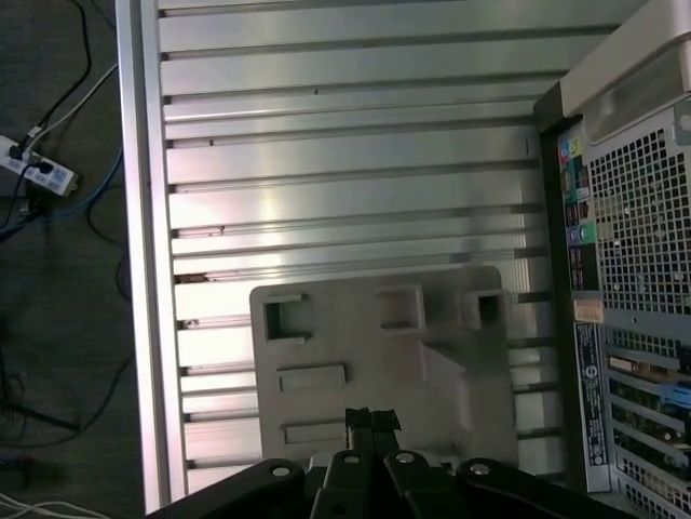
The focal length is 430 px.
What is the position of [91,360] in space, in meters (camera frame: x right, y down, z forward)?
(-0.705, 0.265, 1.185)

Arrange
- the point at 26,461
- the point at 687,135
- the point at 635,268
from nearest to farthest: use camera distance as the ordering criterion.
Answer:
the point at 687,135 < the point at 635,268 < the point at 26,461

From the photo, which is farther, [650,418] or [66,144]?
[66,144]

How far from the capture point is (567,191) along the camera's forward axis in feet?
1.149

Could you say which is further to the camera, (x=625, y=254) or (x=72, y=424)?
(x=72, y=424)

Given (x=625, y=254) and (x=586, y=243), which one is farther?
(x=586, y=243)

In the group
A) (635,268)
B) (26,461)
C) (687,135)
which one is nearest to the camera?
(687,135)

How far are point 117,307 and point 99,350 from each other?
0.129 m

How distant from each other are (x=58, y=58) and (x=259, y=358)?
4.377ft

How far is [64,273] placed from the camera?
119.3 cm

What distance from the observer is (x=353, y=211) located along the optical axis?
0.377 m

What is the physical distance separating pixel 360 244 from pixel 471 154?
5.05 inches

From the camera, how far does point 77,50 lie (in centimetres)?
123.0

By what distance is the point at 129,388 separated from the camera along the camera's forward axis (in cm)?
118.3

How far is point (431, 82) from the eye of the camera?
0.385 meters

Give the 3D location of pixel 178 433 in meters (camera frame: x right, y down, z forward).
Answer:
(-0.142, 0.143, 0.365)

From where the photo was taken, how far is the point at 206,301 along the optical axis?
37.1cm

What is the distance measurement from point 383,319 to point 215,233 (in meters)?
0.165

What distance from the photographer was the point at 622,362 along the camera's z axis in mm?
324

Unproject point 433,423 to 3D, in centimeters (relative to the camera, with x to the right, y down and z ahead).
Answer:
(7.7, 13.4, 36.3)

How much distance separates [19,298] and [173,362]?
43.96 inches

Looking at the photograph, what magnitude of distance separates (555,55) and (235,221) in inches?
12.76

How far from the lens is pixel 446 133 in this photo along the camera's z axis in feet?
1.248
